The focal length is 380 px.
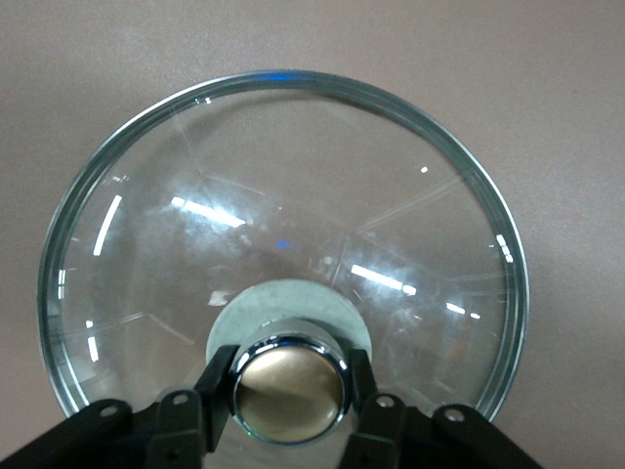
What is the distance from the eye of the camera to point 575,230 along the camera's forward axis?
0.628 ft

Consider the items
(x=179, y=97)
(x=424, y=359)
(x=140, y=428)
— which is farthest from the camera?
(x=424, y=359)

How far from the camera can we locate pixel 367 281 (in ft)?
0.63

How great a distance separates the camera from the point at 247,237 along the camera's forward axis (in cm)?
18.9

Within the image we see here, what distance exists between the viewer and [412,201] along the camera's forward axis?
0.611 ft

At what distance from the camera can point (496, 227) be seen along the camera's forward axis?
0.608 feet

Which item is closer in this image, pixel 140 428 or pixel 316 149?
pixel 140 428

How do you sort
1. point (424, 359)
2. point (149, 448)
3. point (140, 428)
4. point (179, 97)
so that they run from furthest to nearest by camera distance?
point (424, 359), point (179, 97), point (140, 428), point (149, 448)

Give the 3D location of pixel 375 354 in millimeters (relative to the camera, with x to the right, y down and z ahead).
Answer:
(31, 60, 198)

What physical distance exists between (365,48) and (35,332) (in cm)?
23.6

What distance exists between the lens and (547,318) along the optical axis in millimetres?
200

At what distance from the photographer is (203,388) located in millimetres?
125

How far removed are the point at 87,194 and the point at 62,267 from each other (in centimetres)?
3.8

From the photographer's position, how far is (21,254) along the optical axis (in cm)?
20.6

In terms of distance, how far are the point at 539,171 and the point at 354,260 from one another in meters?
0.10

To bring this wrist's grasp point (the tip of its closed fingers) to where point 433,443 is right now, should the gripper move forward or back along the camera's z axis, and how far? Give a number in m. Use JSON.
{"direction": "back", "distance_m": 0.060}

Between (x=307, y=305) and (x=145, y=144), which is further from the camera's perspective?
(x=145, y=144)

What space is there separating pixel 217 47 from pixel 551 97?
0.537 feet

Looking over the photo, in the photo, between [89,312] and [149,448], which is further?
[89,312]

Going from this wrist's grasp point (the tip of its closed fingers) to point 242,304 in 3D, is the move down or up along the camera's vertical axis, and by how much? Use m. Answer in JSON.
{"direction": "up", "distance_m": 0.036}

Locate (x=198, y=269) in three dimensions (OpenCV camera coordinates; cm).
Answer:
(-6.0, 1.6, 19.3)

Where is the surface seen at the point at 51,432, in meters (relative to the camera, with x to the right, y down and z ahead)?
(-0.069, 0.050, 0.098)

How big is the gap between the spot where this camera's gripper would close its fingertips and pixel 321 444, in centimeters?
7.2

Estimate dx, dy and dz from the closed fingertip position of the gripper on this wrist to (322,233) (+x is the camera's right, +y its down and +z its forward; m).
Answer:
(0.014, -0.065, 0.024)

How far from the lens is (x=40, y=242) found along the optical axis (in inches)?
8.05

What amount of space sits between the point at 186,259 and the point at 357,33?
139mm
